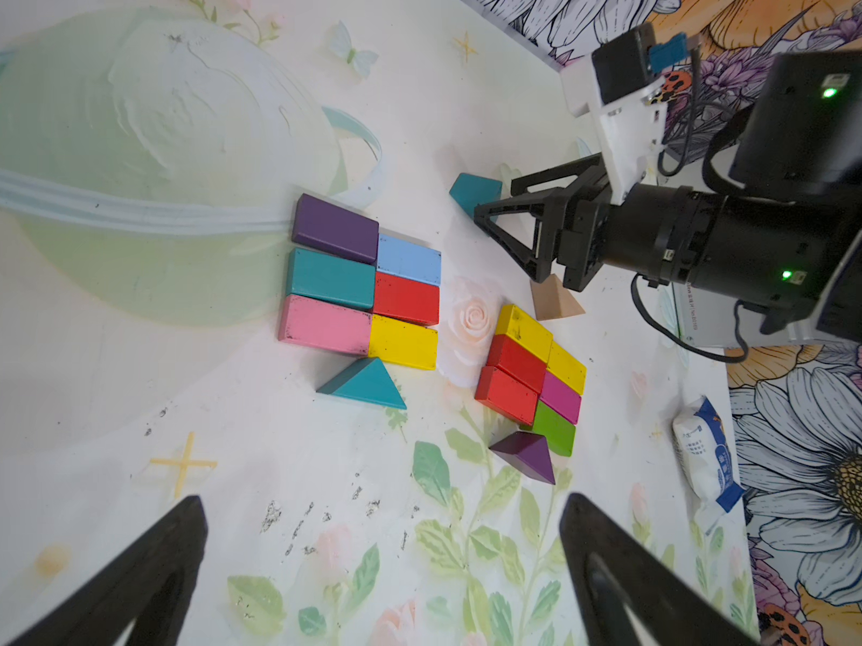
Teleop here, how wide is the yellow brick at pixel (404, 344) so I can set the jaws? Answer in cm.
2.9 cm.

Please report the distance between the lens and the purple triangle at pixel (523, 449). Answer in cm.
30.0 cm.

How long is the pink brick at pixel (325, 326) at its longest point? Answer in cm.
6.1 cm.

